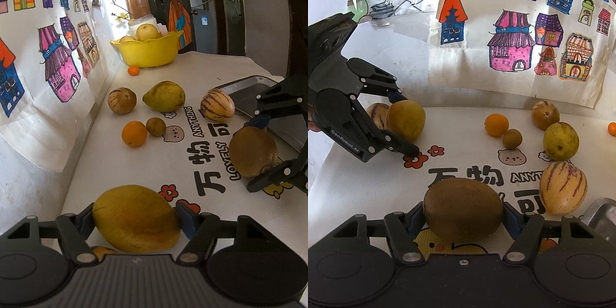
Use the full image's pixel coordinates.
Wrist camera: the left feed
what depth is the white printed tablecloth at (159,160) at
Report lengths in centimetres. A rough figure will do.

22 cm

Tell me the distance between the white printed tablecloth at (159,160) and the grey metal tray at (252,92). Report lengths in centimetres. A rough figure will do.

27 cm

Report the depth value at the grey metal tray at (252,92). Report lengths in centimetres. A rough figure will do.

29 cm

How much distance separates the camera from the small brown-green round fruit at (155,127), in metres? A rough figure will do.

0.24 m

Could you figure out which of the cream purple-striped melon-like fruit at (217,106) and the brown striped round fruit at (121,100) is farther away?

the brown striped round fruit

